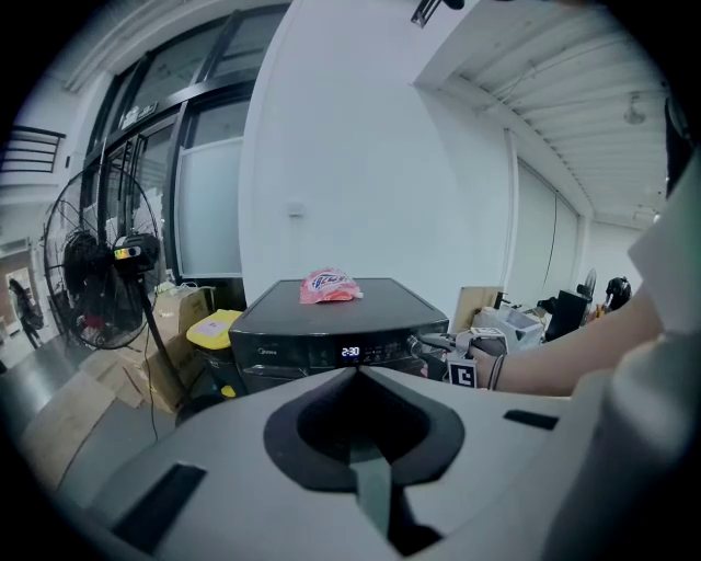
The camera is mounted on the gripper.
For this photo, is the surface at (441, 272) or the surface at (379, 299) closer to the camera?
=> surface at (379, 299)
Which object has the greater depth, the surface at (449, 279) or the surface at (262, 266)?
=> surface at (449, 279)
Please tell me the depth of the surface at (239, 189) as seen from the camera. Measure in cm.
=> 84.6
